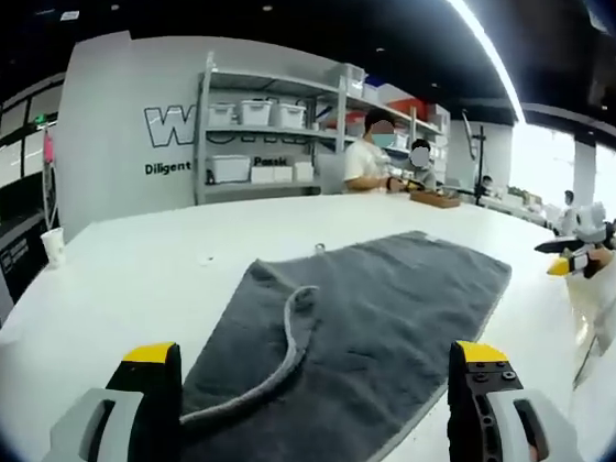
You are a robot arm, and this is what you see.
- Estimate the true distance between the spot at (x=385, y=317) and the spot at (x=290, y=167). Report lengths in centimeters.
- Approximately 251.0 cm.
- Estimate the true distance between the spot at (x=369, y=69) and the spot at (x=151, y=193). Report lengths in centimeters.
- Approximately 370.4 cm.
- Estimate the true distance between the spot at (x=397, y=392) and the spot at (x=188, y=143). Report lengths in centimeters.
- Approximately 270.3 cm.
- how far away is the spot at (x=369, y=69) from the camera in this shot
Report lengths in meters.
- I'd estimate 3.155 m.
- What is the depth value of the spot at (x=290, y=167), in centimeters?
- Estimated at 261.7 cm.
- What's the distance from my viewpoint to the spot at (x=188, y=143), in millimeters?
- 2195 mm.
